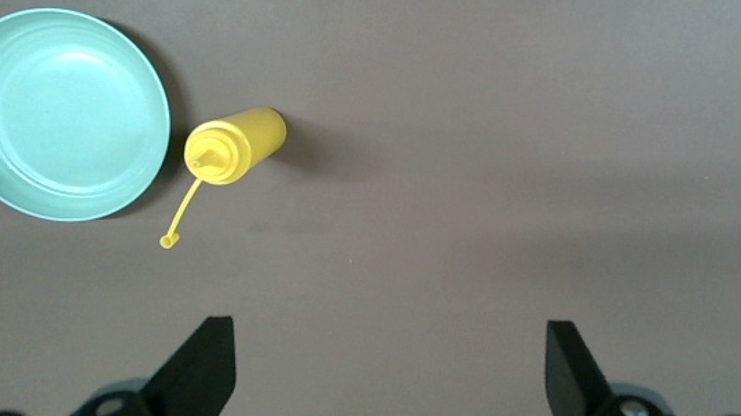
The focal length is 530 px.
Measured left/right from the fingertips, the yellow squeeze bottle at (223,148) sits 13.4 cm to the left.
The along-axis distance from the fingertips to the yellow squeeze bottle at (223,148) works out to 22.1 cm.
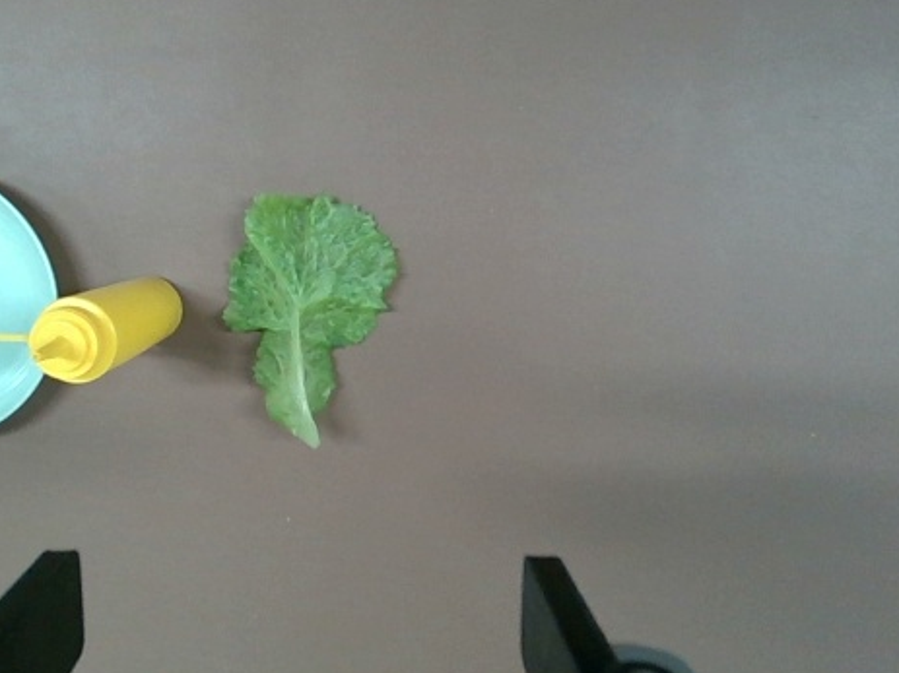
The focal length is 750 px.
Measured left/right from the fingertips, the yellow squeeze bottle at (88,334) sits 13.1 cm to the left.
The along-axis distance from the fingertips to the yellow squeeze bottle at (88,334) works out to 24.1 cm.
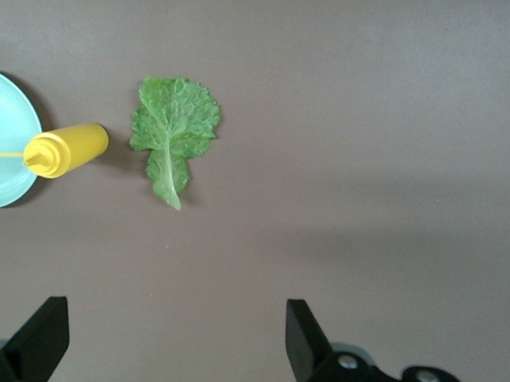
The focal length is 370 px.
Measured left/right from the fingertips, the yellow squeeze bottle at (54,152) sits 13.8 cm to the left.
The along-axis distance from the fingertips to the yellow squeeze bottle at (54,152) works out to 21.6 cm.
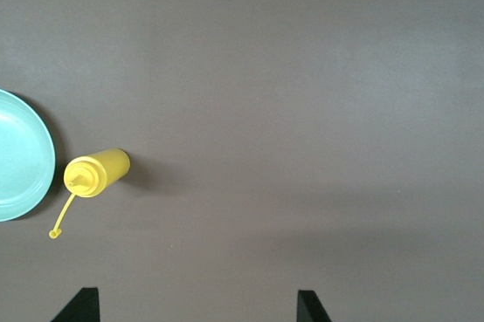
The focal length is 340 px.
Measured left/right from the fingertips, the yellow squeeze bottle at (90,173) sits 13.5 cm to the left.
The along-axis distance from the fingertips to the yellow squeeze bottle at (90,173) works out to 21.9 cm.
